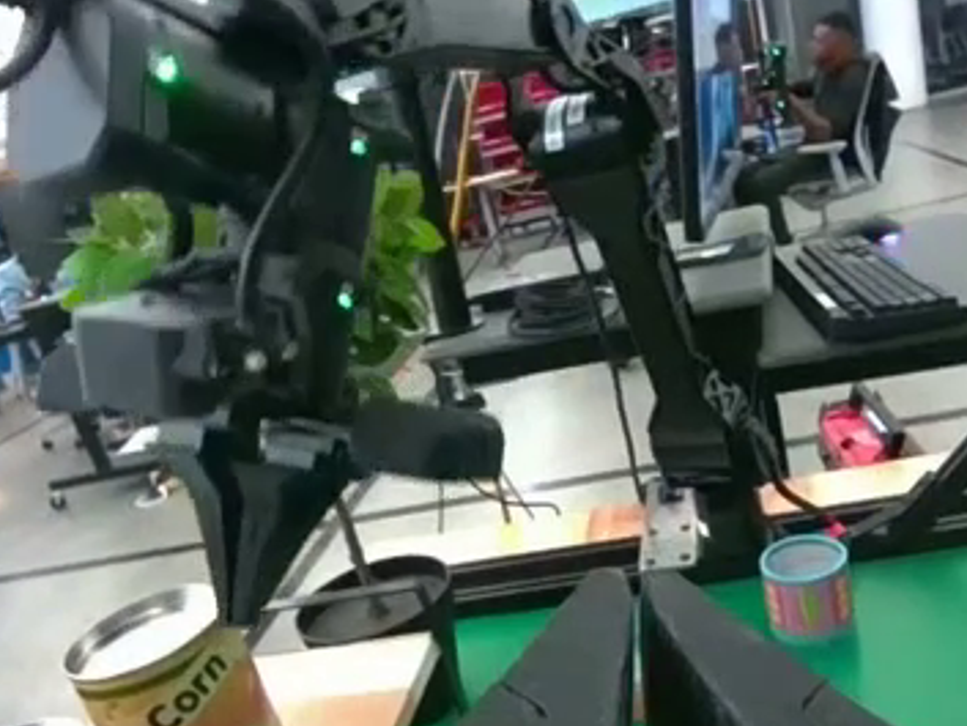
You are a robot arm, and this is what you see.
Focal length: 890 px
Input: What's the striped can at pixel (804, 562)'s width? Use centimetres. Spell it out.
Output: Six centimetres.
